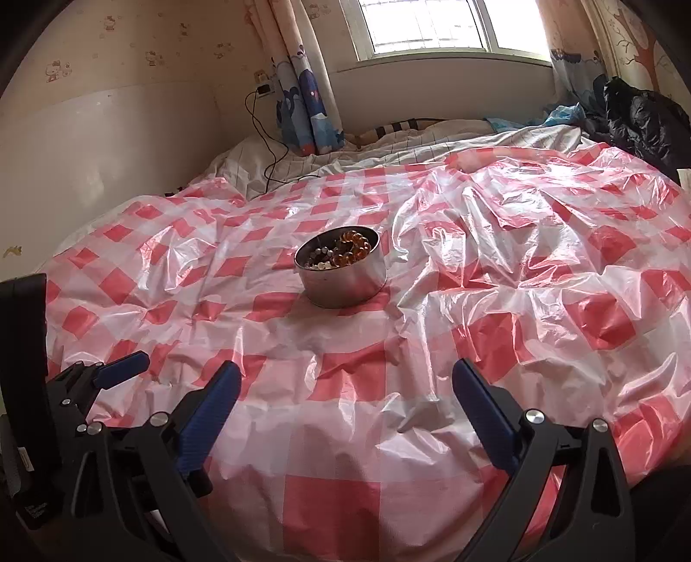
Tell me which of the point at [509, 100] and the point at [466, 228] is more distant from the lens. Answer in a sentence.
Answer:
The more distant is the point at [509, 100].
Along the optical axis, what's the offset from the point at [278, 299] to the point at [382, 139]? Tell me briefly.
Answer:
Something like 624 mm.
Identify whichever of the point at [540, 179] and the point at [209, 306] lies farther from the camera. Answer in a sentence.
Answer:
I think the point at [540, 179].
the depth at the point at [384, 372]? Tell me briefly.
Answer:
173 mm.
Next, the distance between the point at [382, 139] and the point at [384, 372]. Tell me briefly.
Answer:
1008 mm or so.
Distance of the point at [209, 306] relative to the point at [466, 228]? Tell me briefly.
Answer:
Roughly 369 mm.
